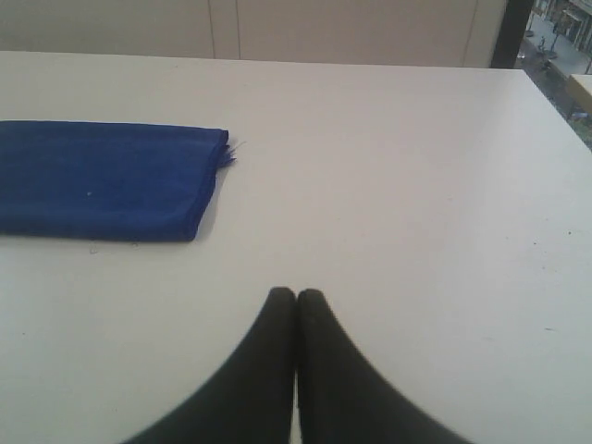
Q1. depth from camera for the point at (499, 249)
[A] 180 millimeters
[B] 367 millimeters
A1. [B] 367 millimeters

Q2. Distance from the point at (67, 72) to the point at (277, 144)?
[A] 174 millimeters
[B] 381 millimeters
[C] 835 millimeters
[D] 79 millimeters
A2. [B] 381 millimeters

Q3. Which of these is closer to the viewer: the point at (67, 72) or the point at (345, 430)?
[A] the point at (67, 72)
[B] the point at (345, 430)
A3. [B] the point at (345, 430)

